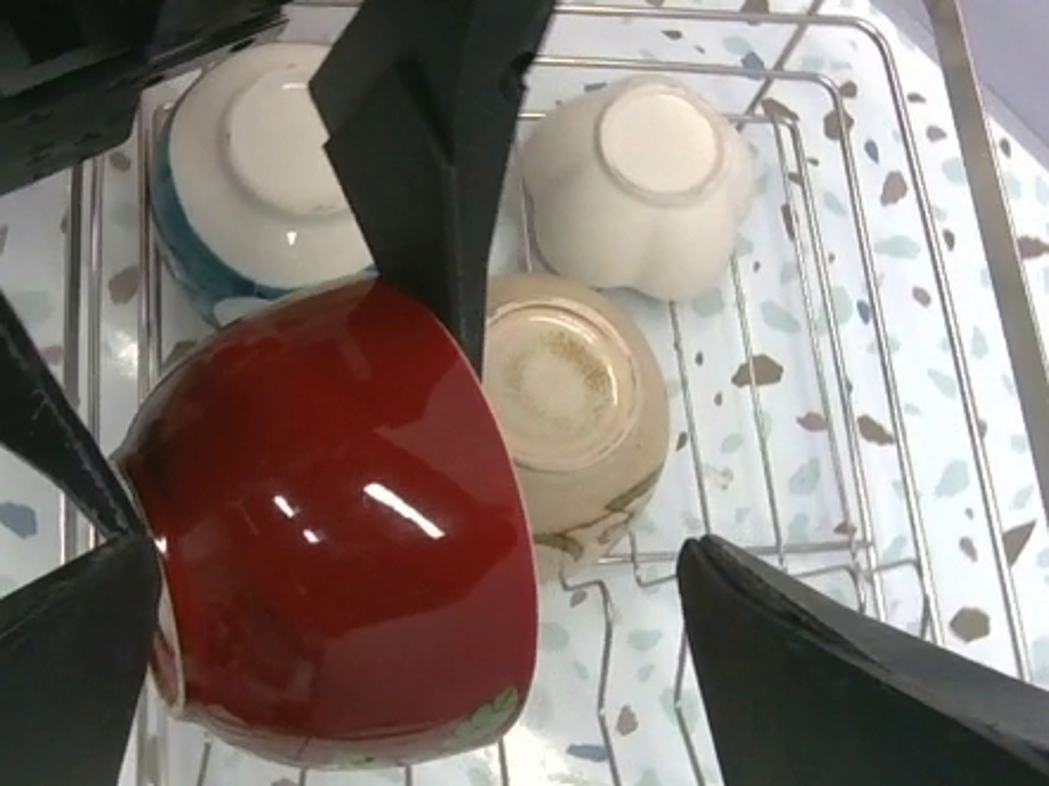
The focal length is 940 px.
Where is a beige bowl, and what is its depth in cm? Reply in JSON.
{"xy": [575, 397], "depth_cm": 30.0}
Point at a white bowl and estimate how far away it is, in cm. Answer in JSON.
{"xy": [651, 172], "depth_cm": 35.3}
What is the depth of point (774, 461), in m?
0.40
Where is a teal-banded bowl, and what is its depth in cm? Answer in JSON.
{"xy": [266, 160], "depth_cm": 30.5}
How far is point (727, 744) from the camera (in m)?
0.13
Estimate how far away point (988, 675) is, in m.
0.09
